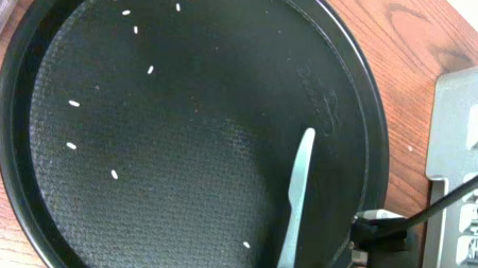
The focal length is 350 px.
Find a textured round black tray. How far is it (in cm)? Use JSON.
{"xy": [146, 150], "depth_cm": 27.8}
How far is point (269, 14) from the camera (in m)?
0.35
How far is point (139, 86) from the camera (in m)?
0.28
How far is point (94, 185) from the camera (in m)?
0.26
